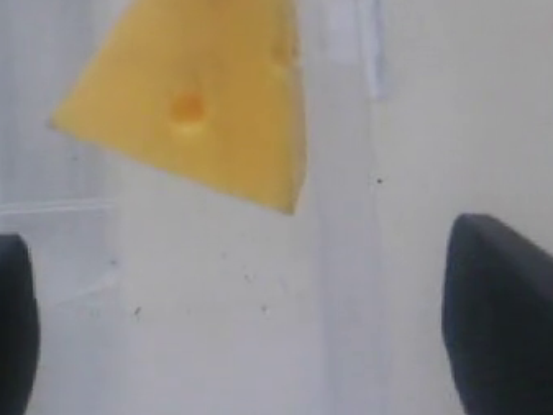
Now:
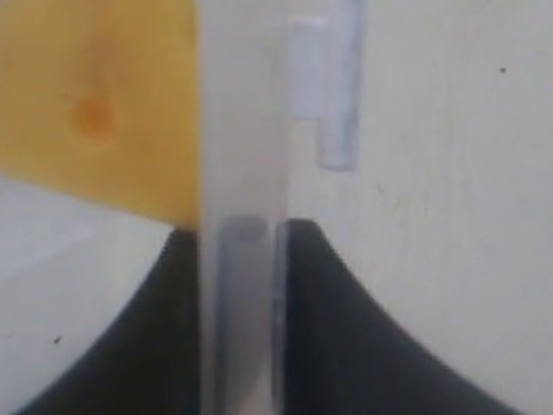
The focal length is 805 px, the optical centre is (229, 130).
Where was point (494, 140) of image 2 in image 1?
[357, 251]
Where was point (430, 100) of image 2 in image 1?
[304, 214]
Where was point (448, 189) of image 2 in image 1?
[321, 294]
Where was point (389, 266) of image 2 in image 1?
[274, 364]
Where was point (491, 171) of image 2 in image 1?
[355, 279]
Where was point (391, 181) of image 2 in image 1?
[273, 286]
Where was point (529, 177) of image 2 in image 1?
[386, 285]
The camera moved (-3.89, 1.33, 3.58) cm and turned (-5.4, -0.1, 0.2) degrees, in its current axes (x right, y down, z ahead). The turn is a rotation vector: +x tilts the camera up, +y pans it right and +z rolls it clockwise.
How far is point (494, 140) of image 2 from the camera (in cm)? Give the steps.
Match in image 1: (357, 251)
Lens distortion: small
Without the rotation = (357, 251) rotated by (5.4, 0.1, -0.2) degrees = (357, 174)
Disparity in x = 357 - 494 = -137 px
Pixels from centre = 357 - 229 = 128 px
Depth = (focal length · move right - pixels from centre · move ahead) / disparity = (805 · (-3.89) - 128 · 3.58) / (-137) = (-3131.45 - 458.24) / (-137) = -3589.69 / (-137) = 26.2 cm
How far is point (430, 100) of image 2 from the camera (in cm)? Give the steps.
Match in image 1: (304, 214)
Lens distortion: small
Without the rotation = (304, 214) rotated by (5.4, 0.1, -0.2) degrees = (305, 138)
Disparity in x = 305 - 430 = -125 px
Pixels from centre = 305 - 229 = 76 px
Depth = (focal length · move right - pixels from centre · move ahead) / disparity = (805 · (-3.89) - 76 · 3.58) / (-125) = (-3131.45 - 272.08) / (-125) = -3403.53 / (-125) = 27.2 cm
